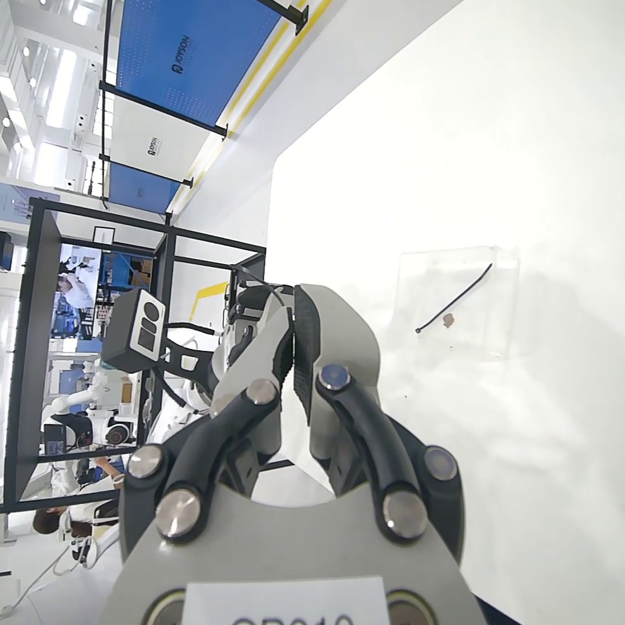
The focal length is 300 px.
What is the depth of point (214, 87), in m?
2.614
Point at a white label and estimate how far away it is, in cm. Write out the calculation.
Location: (335, 600)
Edge pixels: (185, 601), (385, 601)
Span in the image = 385 − 185 = 200 px
Real span ≈ 3.3 cm
Distance = focal length × real span / span in the image = 300 × 3.3 / 200 = 5.0 cm
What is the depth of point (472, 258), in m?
0.289
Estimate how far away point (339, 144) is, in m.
0.494
